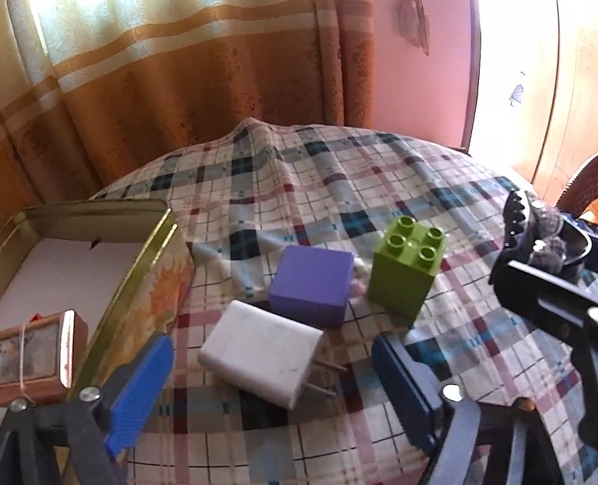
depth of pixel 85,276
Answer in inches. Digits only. 6.4
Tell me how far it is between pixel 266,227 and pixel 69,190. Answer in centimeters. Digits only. 57.2
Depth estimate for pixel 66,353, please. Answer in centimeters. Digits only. 8.3
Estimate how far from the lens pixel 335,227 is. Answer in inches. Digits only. 7.6
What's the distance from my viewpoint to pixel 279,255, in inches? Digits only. 7.1
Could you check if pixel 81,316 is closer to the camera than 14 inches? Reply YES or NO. YES.
